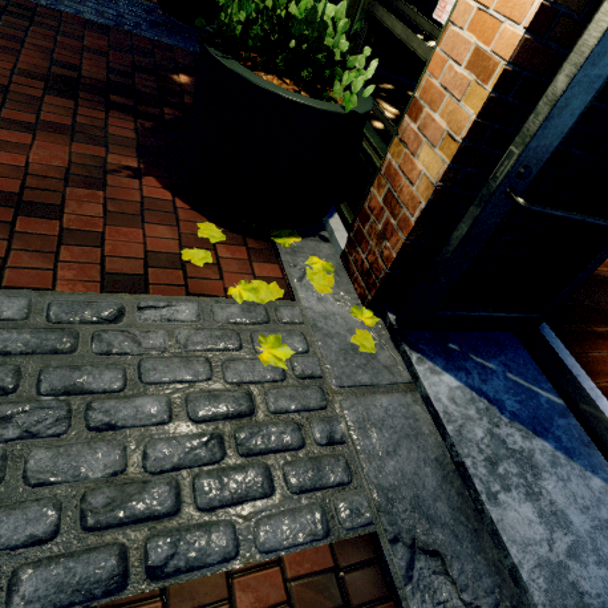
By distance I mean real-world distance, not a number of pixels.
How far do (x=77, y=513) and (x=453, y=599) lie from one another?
1.36m

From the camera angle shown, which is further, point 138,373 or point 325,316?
point 325,316

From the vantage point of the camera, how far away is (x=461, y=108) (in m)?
1.89

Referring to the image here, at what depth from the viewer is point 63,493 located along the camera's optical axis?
143cm

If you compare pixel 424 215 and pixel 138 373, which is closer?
pixel 138 373

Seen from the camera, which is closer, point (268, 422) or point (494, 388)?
point (268, 422)

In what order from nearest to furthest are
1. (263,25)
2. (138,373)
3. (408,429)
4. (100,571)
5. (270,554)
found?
(100,571)
(270,554)
(138,373)
(408,429)
(263,25)

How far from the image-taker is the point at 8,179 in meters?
2.48

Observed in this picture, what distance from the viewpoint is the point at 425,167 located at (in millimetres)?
2104

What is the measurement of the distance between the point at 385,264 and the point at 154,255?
1.26 m

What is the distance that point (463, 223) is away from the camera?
75.9 inches

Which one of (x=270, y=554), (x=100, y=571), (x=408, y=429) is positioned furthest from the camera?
(x=408, y=429)

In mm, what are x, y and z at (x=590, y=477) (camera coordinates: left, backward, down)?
(-1521, -2064, 920)

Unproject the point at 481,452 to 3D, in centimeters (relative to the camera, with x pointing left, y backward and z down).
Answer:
(-88, -197, 73)

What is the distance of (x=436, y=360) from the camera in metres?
2.36

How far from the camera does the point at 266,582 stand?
1410 mm

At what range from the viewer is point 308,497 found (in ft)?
5.38

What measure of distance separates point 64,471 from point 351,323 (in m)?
1.53

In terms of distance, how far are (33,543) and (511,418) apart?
2138mm

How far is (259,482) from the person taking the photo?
1.63 m

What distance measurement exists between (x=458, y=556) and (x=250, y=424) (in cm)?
102

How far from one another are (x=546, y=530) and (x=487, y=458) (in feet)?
1.25

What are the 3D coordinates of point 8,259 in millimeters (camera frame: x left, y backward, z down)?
(1327, -2094, -193)
